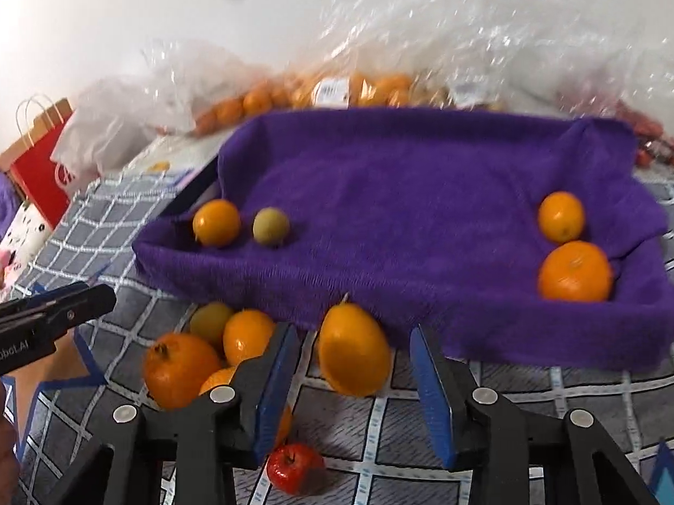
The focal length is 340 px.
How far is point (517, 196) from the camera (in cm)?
21.8
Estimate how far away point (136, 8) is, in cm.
40.9
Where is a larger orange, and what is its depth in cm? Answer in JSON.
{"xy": [249, 329], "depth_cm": 14.9}
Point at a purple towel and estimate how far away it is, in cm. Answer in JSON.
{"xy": [412, 212], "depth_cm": 22.5}
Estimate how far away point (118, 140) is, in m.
0.48
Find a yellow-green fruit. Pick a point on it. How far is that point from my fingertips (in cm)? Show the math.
Where the fingertips would meet: pixel (356, 340), depth ≈ 12.9 cm
Yellow-green fruit: pixel (270, 222), depth ≈ 21.2 cm
Ahead = object depth - fingertip depth = 21.2 - 12.9 = 8.3 cm
Right of the fingertips ≈ -5.5 cm
Down from the fingertips ≈ -5.4 cm
Straight-line distance = √(ahead² + right² + down²) = √(8.3² + (-5.5)² + (-5.4)²) = 11.3 cm
